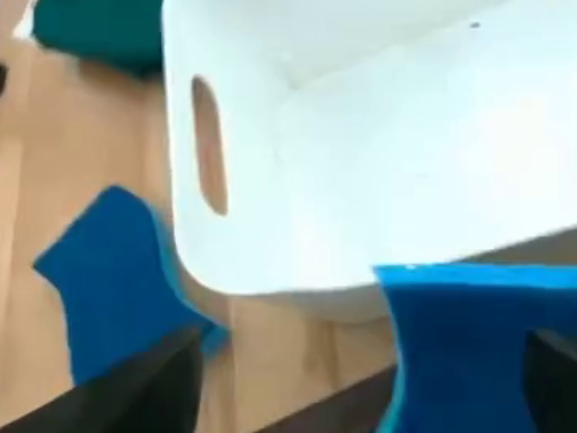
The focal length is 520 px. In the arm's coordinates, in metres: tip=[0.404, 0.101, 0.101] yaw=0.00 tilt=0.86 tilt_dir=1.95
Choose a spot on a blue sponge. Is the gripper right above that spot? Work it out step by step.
Blue sponge: at (505, 352)
Where the gripper would land: (388, 363)
Gap right in the picture ≈ 0.026 m
Gap up in the picture ≈ 0.001 m
Picture right, in the arm's axes = (cos(yaw), sin(yaw)) = (cos(0.00), sin(0.00)) = (1.000, 0.000)
Picture up, in the arm's axes = (-sin(yaw), cos(yaw)) = (0.000, 1.000)
Move = gap right × picture right + gap up × picture up = 0.026 × (1.000, 0.000) + 0.001 × (0.000, 1.000) = (0.026, 0.001) m
New position = tip + move = (0.404, 0.101) + (0.026, 0.001) = (0.430, 0.102) m
Length of the move = √(0.026² + 0.001²) = 0.026 m
Lined up (within 0.02 m)? 0.026 ≥ 0.02, so no
